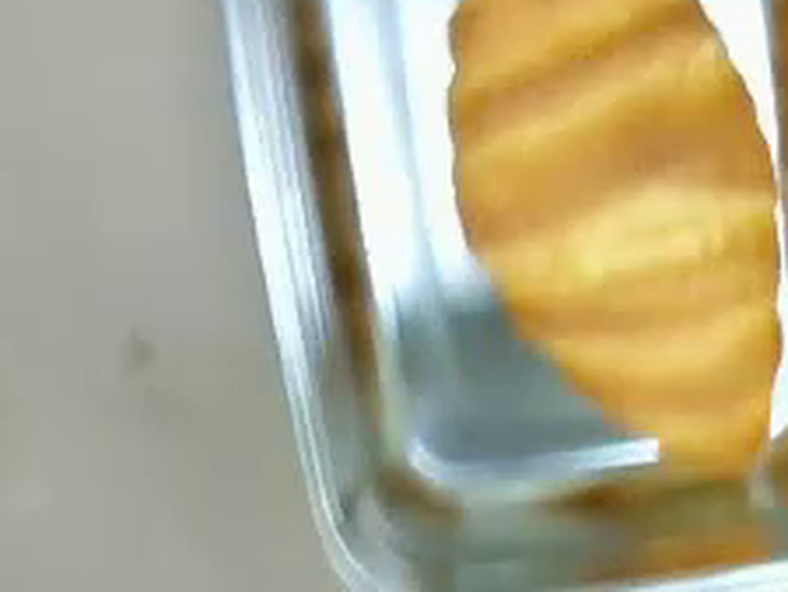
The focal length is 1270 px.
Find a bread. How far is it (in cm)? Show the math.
Position in the image: (611, 162)
Edges: (458, 169), (765, 145)
Size in pixels = √((765 − 458)² + (169 − 145)²) = 308 px
Real size ≈ 6.4 cm
Distance = focal length × real size ÷ size in pixels = 1270 × 6.4 ÷ 308 = 26.4 cm
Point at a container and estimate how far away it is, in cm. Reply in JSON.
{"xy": [471, 488], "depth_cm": 30.5}
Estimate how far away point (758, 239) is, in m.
0.261
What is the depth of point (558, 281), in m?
0.260
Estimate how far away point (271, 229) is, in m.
0.246
